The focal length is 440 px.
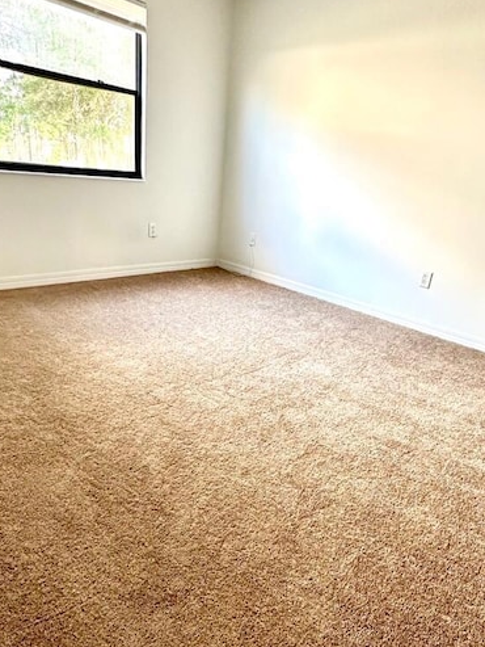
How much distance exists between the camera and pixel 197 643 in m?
0.98

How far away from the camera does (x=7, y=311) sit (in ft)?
9.34

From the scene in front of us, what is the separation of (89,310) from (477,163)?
267cm

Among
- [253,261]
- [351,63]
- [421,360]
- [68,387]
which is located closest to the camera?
[68,387]

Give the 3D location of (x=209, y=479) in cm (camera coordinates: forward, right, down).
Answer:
(149, -11, 53)

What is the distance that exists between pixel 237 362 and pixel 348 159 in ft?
6.35

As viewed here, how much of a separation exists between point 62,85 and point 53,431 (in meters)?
2.52

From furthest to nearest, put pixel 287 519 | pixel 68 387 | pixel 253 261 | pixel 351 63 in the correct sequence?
1. pixel 253 261
2. pixel 351 63
3. pixel 68 387
4. pixel 287 519

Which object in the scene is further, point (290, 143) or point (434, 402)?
point (290, 143)

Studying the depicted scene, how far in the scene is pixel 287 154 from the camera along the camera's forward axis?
12.2 ft

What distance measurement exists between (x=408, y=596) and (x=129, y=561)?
740 mm

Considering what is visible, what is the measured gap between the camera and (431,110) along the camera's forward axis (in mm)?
2886

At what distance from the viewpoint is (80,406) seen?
1885 millimetres

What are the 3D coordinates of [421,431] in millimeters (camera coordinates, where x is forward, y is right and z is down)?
(1856, 783, 469)

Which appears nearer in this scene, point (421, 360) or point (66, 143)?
point (421, 360)

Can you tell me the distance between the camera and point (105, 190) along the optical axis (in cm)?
353

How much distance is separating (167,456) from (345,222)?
2474mm

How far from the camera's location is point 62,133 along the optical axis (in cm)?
324

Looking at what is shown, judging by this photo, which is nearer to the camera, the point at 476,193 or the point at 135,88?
the point at 476,193

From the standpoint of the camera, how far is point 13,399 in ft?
6.22

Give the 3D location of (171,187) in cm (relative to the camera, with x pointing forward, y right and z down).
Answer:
(392, -60, -117)

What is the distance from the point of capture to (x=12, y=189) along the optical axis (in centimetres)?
308

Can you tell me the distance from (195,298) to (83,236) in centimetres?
99
